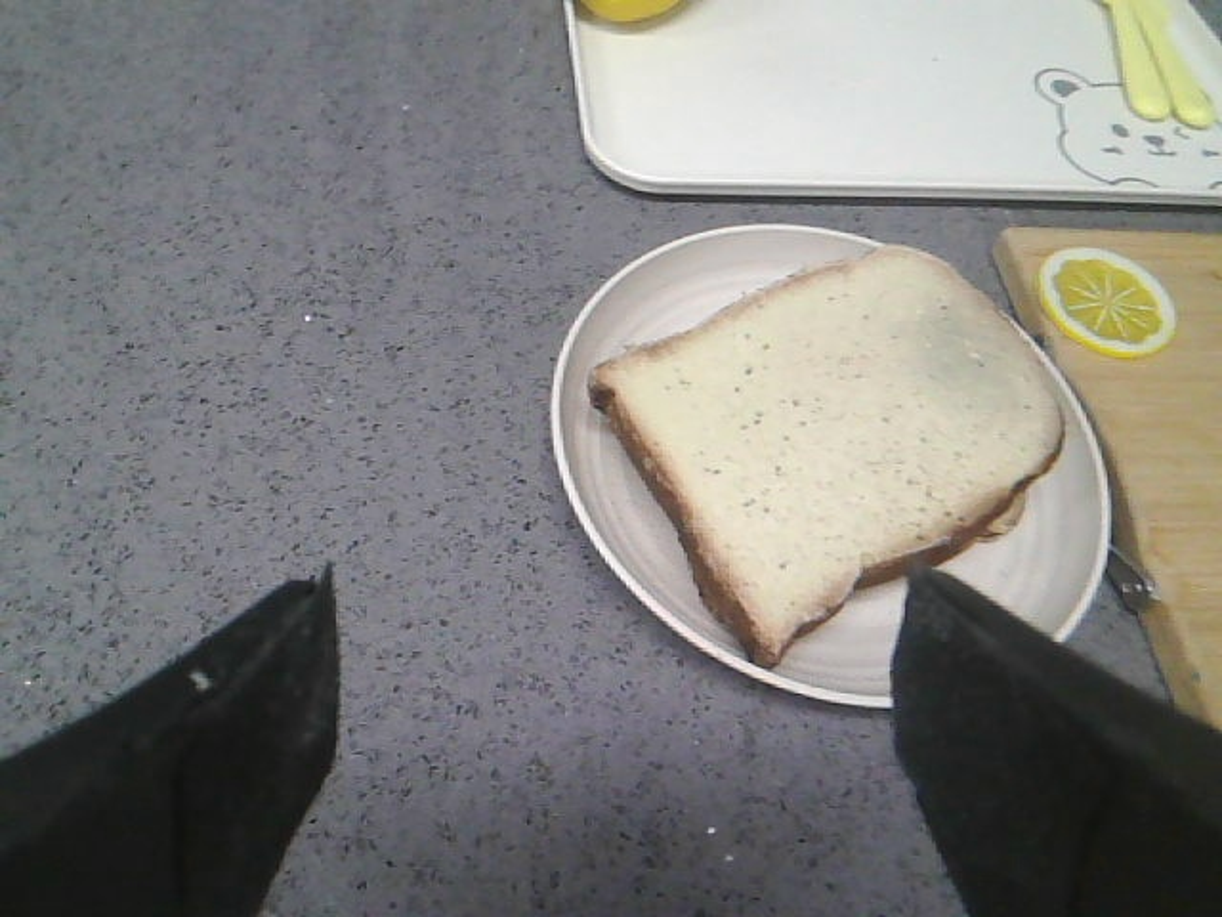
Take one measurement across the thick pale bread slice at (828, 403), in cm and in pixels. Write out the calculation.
Actual span: about 10.4 cm
Edge pixels: (765, 291), (914, 556)
Span in the image = sqrt((914 - 765)^2 + (556 - 291)^2) = 304 px
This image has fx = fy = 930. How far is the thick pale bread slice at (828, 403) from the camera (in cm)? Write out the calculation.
Distance from the camera = focal length * actual span / span in the image = 930 * 10.4 / 304 = 31.8 cm
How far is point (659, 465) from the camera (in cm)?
30.1
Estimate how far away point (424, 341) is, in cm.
36.5
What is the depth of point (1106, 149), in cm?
49.5
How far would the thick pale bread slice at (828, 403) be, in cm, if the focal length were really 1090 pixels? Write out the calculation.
Distance from the camera = focal length * actual span / span in the image = 1090 * 10.4 / 304 = 37.3 cm
